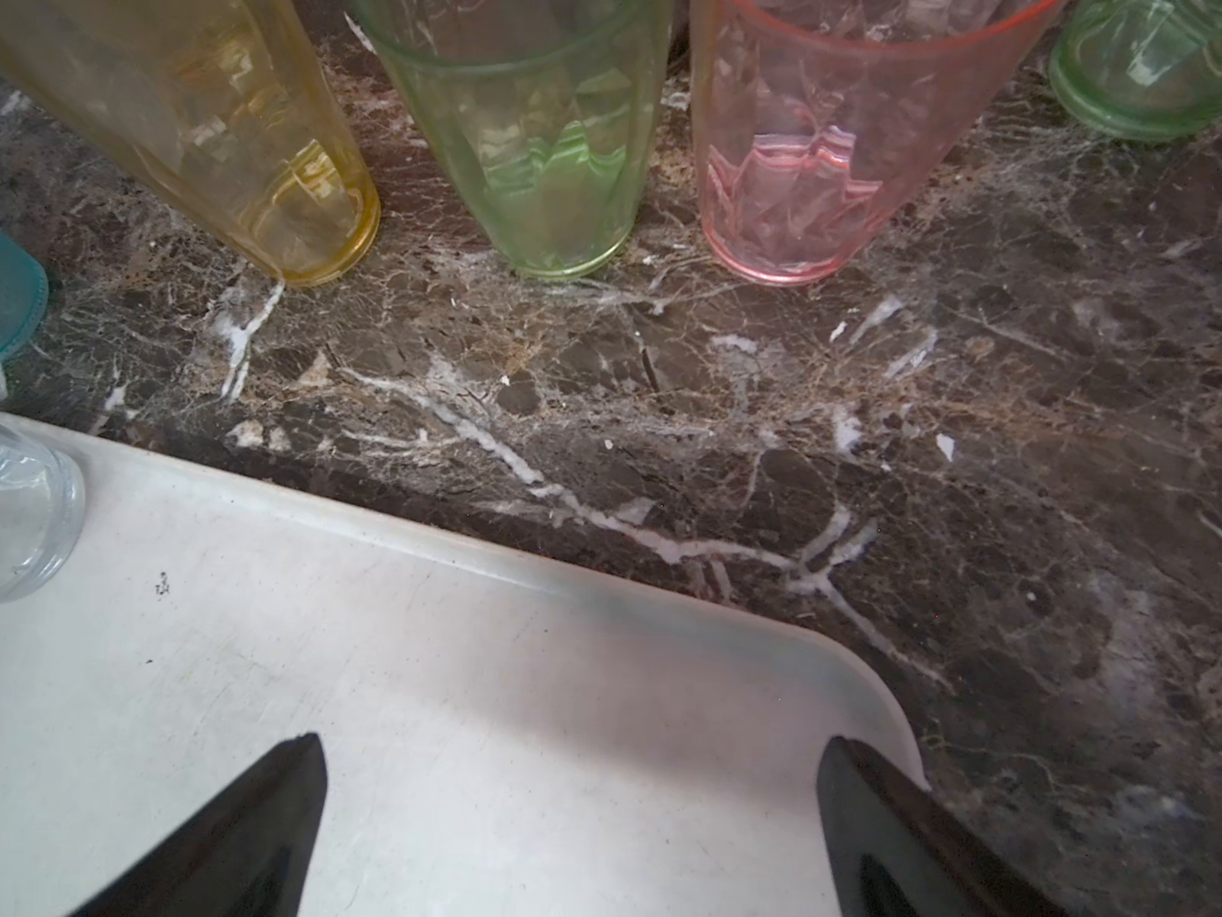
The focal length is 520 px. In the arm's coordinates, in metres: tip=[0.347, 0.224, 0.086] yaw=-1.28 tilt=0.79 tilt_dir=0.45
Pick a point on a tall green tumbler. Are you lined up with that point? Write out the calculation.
Tall green tumbler: pixel (525, 81)
Going straight down, the gripper lands at: (596, 721)
Error right in the picture ≈ -0.005 m
Error up in the picture ≈ 0.133 m
Picture right, in the arm's axes = (cos(yaw), sin(yaw)) = (cos(-1.28), sin(-1.28)) = (0.287, -0.958)
Picture up, in the arm's axes = (-sin(yaw), cos(yaw)) = (0.958, 0.287)
Move = error right * picture right + error up * picture up = -0.005 * (0.287, -0.958) + 0.133 * (0.958, 0.287) = (0.126, 0.043) m
New position = tip + move = (0.347, 0.224) + (0.126, 0.043) = (0.473, 0.267) m
Length of the move = sqrt(0.126^2 + 0.043^2) = 0.133 m
Lined up (within 0.02 m)? 0.133 >= 0.02, so no
